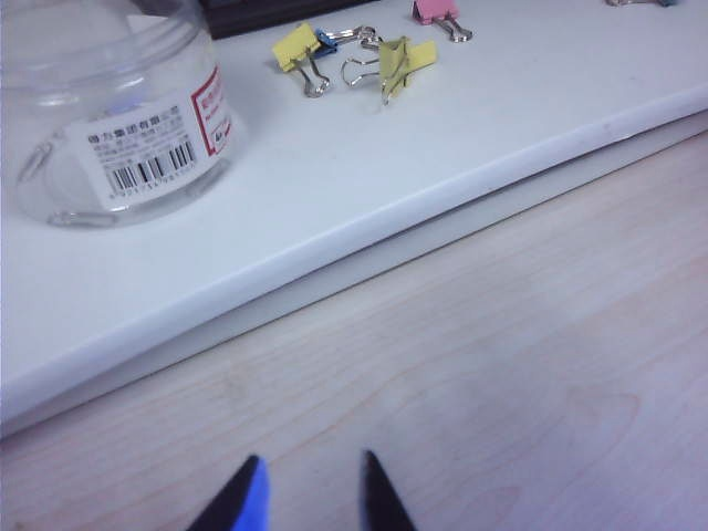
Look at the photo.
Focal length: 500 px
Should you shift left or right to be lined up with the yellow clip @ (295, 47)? Horizontally, the yellow clip @ (295, 47) is offset from the gripper to the left.
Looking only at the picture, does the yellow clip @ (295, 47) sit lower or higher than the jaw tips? The yellow clip @ (295, 47) is higher in the picture.
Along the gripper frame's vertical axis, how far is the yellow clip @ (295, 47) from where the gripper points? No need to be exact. In the eye-in-hand camera, the up/down gap between the gripper's aim and the yellow clip @ (295, 47) is 5cm up.
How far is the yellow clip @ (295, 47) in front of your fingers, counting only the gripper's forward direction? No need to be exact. The forward distance from the fingertips along the approach axis to the yellow clip @ (295, 47) is 24cm.
